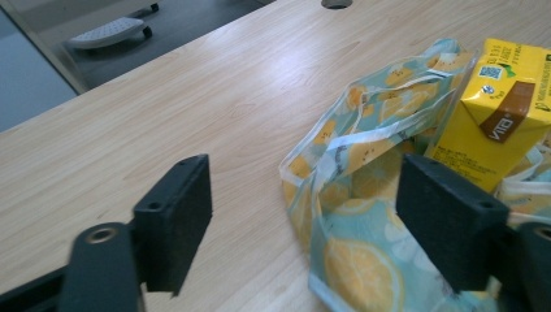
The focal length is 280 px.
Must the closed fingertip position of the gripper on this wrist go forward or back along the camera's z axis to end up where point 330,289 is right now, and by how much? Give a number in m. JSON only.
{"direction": "forward", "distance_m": 0.067}

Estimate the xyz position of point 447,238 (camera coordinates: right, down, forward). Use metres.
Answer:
(0.046, 0.022, 0.075)

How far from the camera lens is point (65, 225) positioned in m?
0.26

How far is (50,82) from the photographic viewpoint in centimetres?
107.5

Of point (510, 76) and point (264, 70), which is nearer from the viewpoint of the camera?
point (510, 76)

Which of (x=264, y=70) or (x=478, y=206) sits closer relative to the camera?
(x=478, y=206)

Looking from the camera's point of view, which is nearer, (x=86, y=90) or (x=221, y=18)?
(x=86, y=90)

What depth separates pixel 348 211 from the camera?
8.32 inches

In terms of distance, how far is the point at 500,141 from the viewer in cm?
14.8

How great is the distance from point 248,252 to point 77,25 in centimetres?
130.6

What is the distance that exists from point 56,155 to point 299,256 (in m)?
0.29

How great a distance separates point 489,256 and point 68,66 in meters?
1.56

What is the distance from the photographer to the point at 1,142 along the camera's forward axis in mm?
339

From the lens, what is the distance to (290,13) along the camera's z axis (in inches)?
17.35

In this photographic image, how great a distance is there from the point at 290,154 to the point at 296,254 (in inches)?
3.68

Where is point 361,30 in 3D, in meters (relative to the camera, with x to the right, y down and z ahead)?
(0.119, -0.173, 0.386)

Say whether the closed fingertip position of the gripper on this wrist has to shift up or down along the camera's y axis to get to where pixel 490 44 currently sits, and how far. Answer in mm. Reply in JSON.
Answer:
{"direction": "up", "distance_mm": 74}

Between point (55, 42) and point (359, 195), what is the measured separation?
4.404 feet

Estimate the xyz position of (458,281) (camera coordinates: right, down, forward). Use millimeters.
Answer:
(47, 32, 72)

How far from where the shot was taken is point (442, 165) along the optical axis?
0.09 m

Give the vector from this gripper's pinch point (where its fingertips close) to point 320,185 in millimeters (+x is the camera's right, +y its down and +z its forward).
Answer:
(21, 13, 82)

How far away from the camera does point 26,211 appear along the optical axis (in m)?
0.27

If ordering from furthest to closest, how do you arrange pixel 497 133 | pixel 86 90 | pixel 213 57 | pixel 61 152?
pixel 86 90 > pixel 213 57 > pixel 61 152 > pixel 497 133

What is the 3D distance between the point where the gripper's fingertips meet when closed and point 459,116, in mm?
103

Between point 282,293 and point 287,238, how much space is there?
40 mm

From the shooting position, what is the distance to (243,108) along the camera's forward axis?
322 millimetres

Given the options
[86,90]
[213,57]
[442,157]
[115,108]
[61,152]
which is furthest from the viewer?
[86,90]
